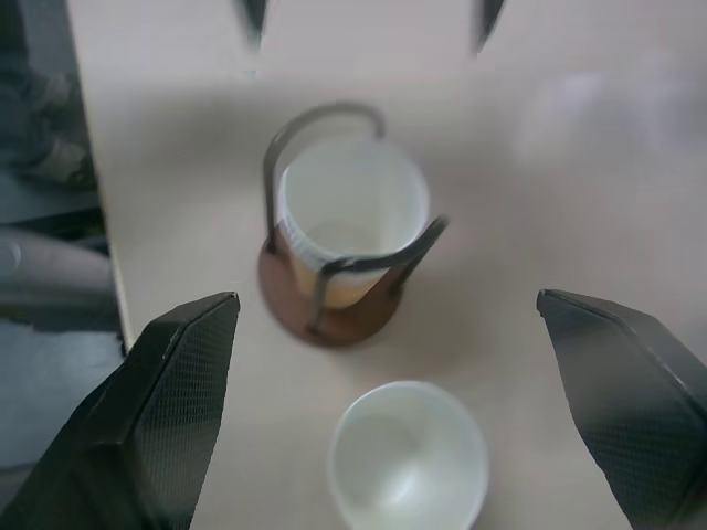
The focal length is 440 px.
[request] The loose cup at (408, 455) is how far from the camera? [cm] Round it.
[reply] About 27 centimetres from the camera.
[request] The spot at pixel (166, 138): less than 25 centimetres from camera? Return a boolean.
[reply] false
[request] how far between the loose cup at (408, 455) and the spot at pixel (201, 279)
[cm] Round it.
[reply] My estimate is 18 centimetres.
